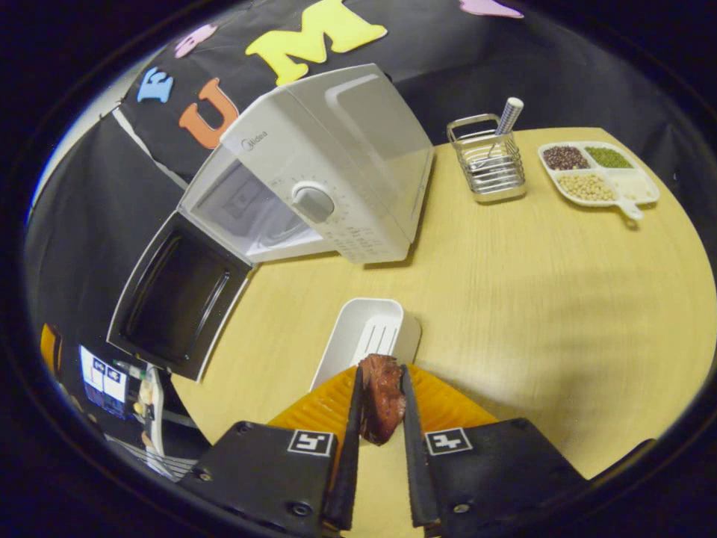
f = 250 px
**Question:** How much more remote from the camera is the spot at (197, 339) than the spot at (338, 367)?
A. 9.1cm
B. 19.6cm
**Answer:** B

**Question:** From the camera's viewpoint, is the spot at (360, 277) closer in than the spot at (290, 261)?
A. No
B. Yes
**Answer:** B

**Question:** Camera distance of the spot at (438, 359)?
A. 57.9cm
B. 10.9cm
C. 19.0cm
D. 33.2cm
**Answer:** C

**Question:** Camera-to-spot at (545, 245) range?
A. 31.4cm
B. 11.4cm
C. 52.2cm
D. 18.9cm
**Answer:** D

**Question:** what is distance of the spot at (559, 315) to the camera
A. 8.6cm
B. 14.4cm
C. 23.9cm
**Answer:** B

